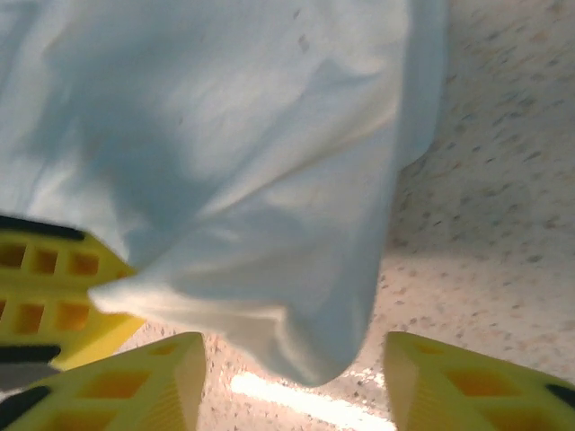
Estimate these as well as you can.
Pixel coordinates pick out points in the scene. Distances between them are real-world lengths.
Query: dist pixel x=332, y=122 to pixel x=375, y=240? Answer in a sentence.
Result: The direct distance between pixel x=332, y=122 and pixel x=375, y=240 works out to 5.1 centimeters.
Query: What's the additional depth of pixel x=252, y=24 compared with pixel x=332, y=122? Answer in a sentence.
Result: From the camera, pixel x=252, y=24 is more distant than pixel x=332, y=122 by 3.5 centimeters.
Query: Estimate the camera's range to pixel x=465, y=74. Answer in a sentence.
Result: The depth of pixel x=465, y=74 is 13.3 centimeters.
Query: From this vantage point, how far off is pixel x=210, y=189? Answer in a sentence.
Result: Pixel x=210, y=189 is at a depth of 18.8 centimeters.
Query: For this image, determine the depth of pixel x=375, y=240. Answer in a sentence.
Result: By my estimate, pixel x=375, y=240 is 13.2 centimeters from the camera.
Query: What's the length of the vector from pixel x=465, y=74 to pixel x=252, y=24? Answer in a sentence.
Result: The Euclidean distance from pixel x=465, y=74 to pixel x=252, y=24 measures 10.7 centimeters.
Query: Judging from the image, how far is pixel x=517, y=309 from pixel x=110, y=78? Answer in a sentence.
Result: The vector from pixel x=517, y=309 to pixel x=110, y=78 has a length of 26.1 centimeters.
Query: Tell me which of pixel x=110, y=78 and pixel x=517, y=309 sits nearer to the lens. Answer in a sentence.
Result: Out of pixel x=110, y=78 and pixel x=517, y=309, closest to the camera is pixel x=517, y=309.
